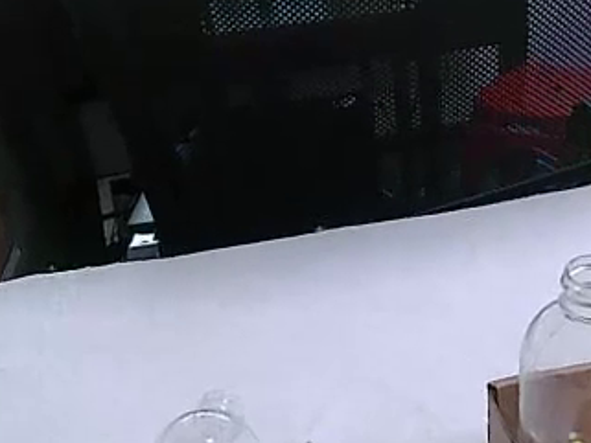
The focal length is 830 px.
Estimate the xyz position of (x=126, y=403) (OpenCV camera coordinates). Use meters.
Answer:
(-0.077, 0.084, 0.384)

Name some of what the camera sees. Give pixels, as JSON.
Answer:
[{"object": "black mesh chair", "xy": [398, 37]}]

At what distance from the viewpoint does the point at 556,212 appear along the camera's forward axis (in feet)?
1.581

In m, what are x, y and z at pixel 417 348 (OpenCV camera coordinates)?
(0.058, 0.061, 0.390)

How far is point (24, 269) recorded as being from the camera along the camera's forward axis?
1505mm

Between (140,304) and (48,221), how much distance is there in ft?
4.185

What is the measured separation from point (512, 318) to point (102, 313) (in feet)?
0.710

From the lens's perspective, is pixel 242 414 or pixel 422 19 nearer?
pixel 242 414

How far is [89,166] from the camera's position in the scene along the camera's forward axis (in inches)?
78.04

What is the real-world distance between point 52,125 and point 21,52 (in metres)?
0.165

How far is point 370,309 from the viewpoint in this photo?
1.385ft

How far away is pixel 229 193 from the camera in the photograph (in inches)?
26.85

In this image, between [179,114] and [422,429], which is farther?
[179,114]

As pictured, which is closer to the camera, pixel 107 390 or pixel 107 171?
pixel 107 390

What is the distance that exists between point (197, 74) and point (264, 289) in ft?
0.693

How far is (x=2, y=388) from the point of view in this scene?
40.8 cm

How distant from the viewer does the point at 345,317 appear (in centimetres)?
42.0

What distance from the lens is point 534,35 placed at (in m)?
0.587
